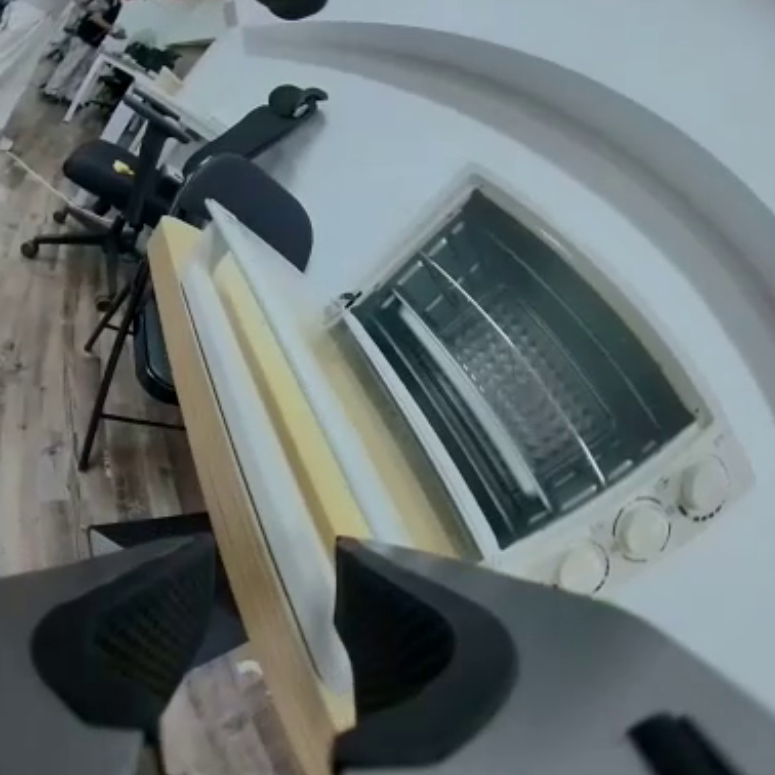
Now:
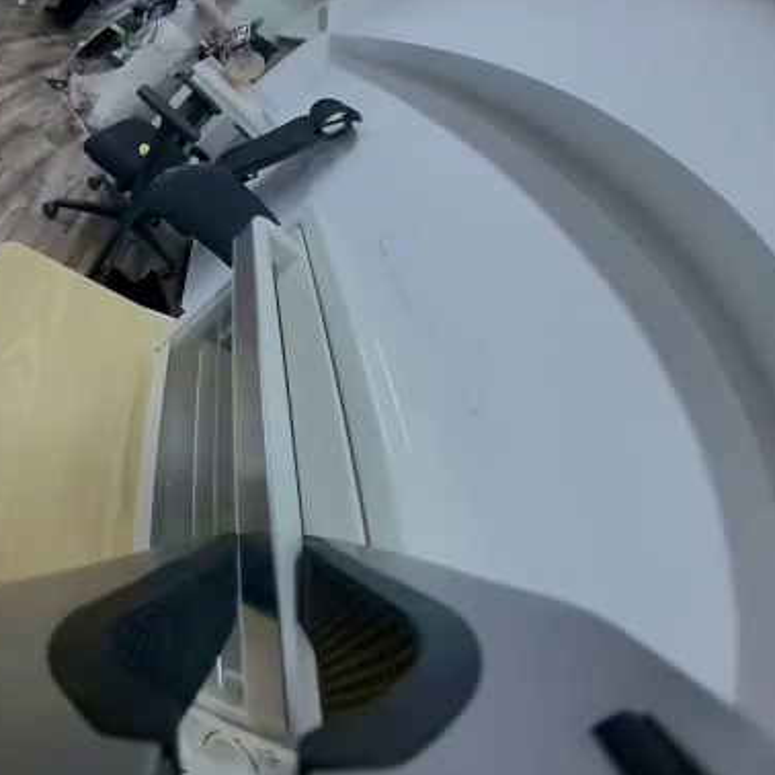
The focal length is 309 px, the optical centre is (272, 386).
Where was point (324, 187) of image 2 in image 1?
[312, 166]
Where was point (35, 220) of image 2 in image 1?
[18, 263]
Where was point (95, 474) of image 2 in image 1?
[372, 425]
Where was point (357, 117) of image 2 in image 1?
[322, 96]
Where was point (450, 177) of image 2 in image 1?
[438, 135]
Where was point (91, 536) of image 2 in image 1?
[403, 480]
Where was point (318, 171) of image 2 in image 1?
[297, 155]
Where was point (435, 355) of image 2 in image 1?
hidden
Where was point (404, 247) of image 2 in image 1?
[424, 200]
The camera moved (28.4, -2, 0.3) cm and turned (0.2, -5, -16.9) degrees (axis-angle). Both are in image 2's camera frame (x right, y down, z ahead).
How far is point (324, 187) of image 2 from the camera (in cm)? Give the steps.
Same point in image 1: (312, 166)
Lens distortion: too large to triangulate
Estimated depth ≈ 99.3 cm
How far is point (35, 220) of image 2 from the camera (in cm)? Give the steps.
Same point in image 1: (18, 263)
Lens distortion: too large to triangulate
Estimated depth ≈ 102.2 cm
